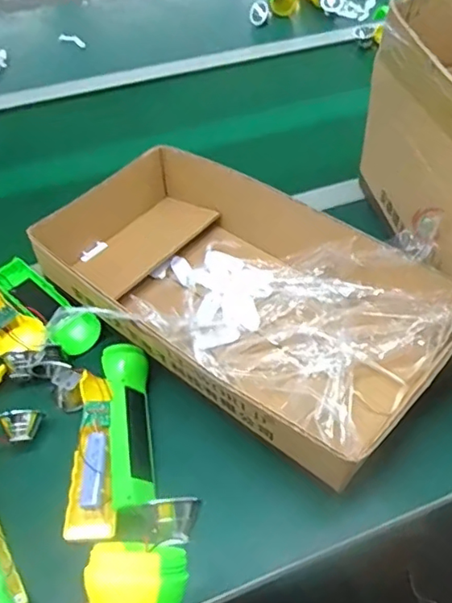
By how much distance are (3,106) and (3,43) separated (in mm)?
415

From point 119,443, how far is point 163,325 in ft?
0.371

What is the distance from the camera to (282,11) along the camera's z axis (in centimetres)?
128.7

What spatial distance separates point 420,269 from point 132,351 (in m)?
0.302

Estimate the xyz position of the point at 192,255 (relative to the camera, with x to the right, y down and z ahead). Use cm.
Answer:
(-4.1, -5.8, 72.1)

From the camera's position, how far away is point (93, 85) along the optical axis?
41.46 inches

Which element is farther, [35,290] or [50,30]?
[50,30]

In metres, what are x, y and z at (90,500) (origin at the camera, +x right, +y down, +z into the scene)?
(-0.115, 0.170, 0.491)

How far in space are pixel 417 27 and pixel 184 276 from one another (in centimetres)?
39.3

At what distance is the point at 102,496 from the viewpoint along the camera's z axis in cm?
49.2

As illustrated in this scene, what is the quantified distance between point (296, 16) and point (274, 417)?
1131mm

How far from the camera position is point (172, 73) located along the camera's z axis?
1.069 m

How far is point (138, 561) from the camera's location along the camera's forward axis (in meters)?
0.279

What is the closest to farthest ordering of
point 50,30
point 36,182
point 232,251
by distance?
point 232,251 < point 36,182 < point 50,30

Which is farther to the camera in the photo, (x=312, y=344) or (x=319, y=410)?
(x=312, y=344)

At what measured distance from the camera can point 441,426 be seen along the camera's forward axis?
559 mm

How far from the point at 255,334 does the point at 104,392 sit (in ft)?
0.553

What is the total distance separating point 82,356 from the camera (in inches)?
24.72

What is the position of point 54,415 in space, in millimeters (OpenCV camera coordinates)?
(-172, 114, 578)

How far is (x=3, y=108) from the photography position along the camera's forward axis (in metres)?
1.022

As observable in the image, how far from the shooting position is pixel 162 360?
566 mm

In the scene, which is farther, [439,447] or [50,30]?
[50,30]

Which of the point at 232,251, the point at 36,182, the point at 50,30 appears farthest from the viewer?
the point at 50,30
